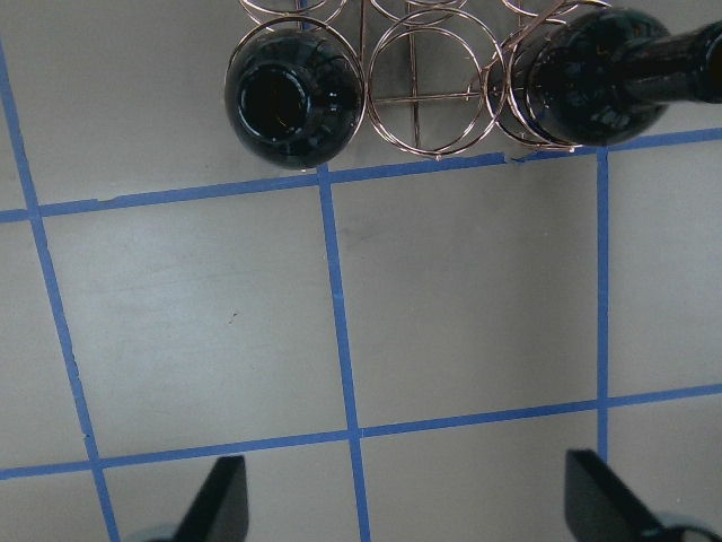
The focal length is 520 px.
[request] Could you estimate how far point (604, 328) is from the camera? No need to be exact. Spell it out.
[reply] nineteen inches
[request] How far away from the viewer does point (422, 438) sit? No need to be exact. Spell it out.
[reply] twenty inches
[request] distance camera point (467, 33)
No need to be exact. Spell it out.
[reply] sixteen inches
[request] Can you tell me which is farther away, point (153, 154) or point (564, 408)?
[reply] point (564, 408)
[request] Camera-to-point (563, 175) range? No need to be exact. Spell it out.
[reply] eighteen inches
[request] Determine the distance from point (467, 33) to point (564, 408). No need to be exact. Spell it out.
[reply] fourteen inches
